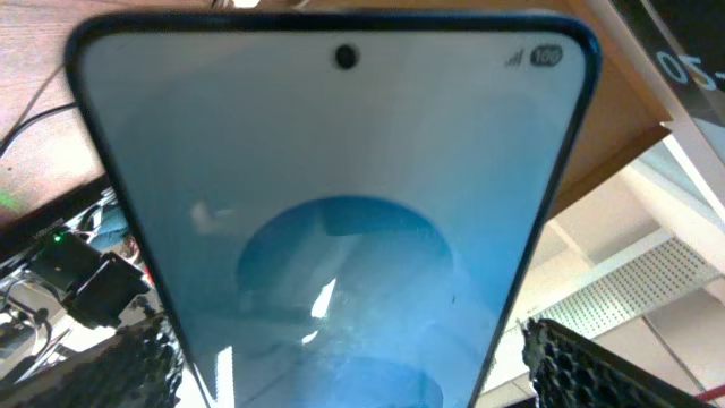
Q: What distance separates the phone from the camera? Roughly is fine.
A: Around 66 mm.
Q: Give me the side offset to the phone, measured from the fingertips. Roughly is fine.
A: Estimate: 4 mm to the left.
